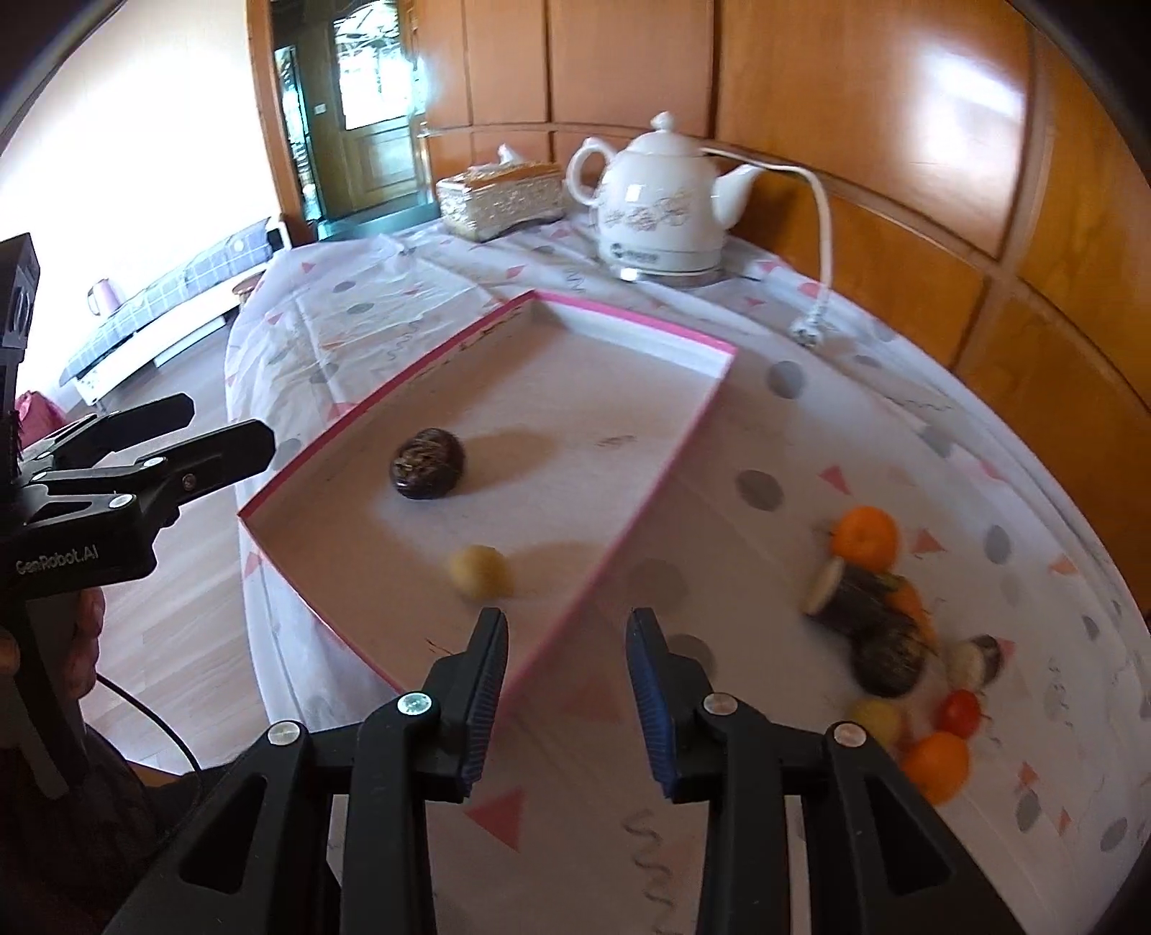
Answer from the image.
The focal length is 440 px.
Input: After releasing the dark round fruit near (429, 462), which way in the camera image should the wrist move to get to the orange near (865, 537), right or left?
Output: right
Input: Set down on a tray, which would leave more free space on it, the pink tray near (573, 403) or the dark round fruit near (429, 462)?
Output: the dark round fruit
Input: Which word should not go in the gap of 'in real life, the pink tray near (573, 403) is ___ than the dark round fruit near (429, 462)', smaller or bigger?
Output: smaller
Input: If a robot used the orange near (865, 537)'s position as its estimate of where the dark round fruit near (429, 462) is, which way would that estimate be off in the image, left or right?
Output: right
